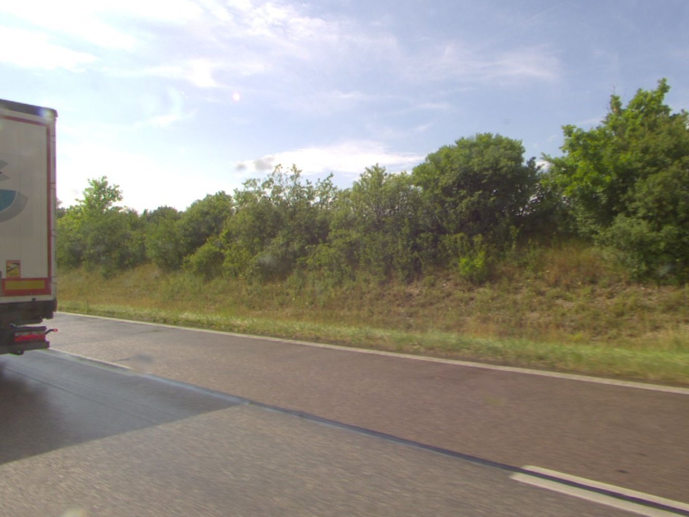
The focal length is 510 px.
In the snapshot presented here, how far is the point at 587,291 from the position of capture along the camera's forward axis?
1355 cm

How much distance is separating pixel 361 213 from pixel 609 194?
1058cm

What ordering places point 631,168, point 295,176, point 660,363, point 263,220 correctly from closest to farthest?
1. point 660,363
2. point 631,168
3. point 295,176
4. point 263,220

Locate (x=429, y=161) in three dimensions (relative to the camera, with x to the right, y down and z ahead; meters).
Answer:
(3.30, -3.59, 19.31)

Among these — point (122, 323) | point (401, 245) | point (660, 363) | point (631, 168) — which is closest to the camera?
point (660, 363)

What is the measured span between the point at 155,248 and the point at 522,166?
23465 millimetres

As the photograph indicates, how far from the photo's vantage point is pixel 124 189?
152 ft

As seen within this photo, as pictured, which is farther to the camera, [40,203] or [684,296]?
[684,296]

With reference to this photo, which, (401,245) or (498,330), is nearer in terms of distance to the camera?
(498,330)

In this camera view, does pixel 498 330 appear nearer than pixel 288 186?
Yes

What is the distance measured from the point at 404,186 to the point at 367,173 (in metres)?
1.63

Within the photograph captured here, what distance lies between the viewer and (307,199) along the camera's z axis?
83.9 feet

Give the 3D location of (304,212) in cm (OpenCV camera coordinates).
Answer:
(-185, -211, 2441)

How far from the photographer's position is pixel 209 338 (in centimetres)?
1164

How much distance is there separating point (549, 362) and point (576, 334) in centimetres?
505

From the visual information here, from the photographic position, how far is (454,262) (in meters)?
17.7

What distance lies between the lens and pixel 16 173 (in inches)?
300

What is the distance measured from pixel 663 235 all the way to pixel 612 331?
310 centimetres

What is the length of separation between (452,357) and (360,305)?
9.35 m

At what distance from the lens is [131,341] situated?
1121 centimetres

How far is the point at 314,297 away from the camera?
66.2 feet

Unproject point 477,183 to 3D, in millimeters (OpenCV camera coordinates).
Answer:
(4870, -2664, 18194)

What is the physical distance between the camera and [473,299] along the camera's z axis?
1565 cm
